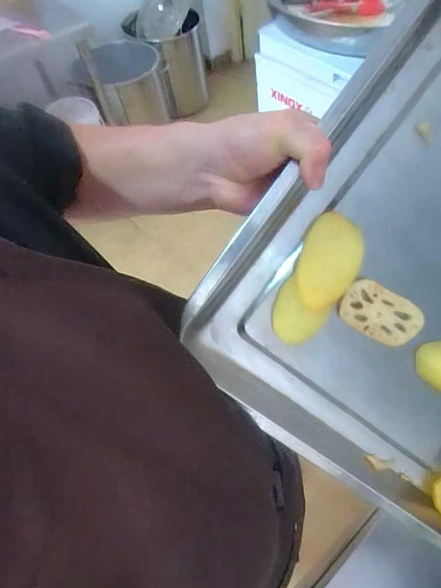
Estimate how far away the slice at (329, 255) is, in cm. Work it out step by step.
Opposite edges: (343, 216), (309, 310)
Actual size ~ 8.7 cm
Size in the image = sqrt((343 - 309)**2 + (310 - 216)**2) = 100 px
Focal length ~ 390 px
Depth = focal length * actual size / size in the image = 390 * 8.7 / 100 = 33.9 cm
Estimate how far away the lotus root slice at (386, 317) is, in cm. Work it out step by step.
Opposite edges: (345, 293), (418, 334)
Actual size ~ 7.6 cm
Size in the image = sqrt((418 - 345)**2 + (334 - 293)**2) = 84 px
Depth = focal length * actual size / size in the image = 390 * 7.6 / 84 = 35.3 cm
